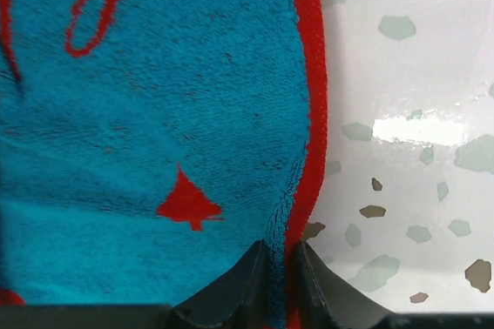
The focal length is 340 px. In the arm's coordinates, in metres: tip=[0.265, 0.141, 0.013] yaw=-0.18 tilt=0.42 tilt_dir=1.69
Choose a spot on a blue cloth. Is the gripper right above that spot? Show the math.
Blue cloth: at (192, 83)
Spot straight below the gripper: (280, 249)
Error right in the image ≈ -0.031 m
Error up in the image ≈ 0.069 m
Image right, in the arm's axes = (cos(yaw), sin(yaw)) = (cos(-0.18), sin(-0.18)) = (0.984, -0.179)
Image up, in the arm's axes = (-sin(yaw), cos(yaw)) = (0.179, 0.984)
Move = error right · image right + error up · image up = -0.031 · (0.984, -0.179) + 0.069 · (0.179, 0.984) = (-0.018, 0.073) m
Goal = tip + move = (0.265, 0.141) + (-0.018, 0.073) = (0.247, 0.214) m
Distance to move = √((-0.018)² + 0.073²) = 0.075 m
Lined up (within 0.02 m)? 0.075 ≥ 0.02, so no
